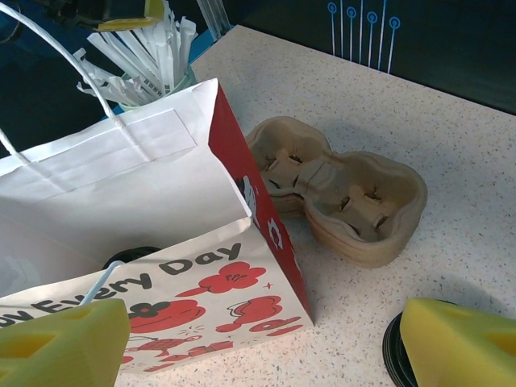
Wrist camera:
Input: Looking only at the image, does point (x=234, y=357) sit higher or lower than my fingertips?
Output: Lower
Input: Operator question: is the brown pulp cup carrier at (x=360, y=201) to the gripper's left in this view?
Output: Nope
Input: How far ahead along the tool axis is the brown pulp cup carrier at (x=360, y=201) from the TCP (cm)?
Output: Approximately 25.1 cm
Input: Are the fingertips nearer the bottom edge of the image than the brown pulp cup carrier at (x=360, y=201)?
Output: Yep
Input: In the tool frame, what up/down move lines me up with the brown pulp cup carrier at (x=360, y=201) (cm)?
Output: Down 9.0 cm
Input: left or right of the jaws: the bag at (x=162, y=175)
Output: Left
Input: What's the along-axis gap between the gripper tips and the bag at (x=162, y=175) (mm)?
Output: Approximately 174 mm
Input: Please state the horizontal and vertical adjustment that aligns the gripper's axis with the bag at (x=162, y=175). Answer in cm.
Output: Left 8.2 cm, then down 2.7 cm
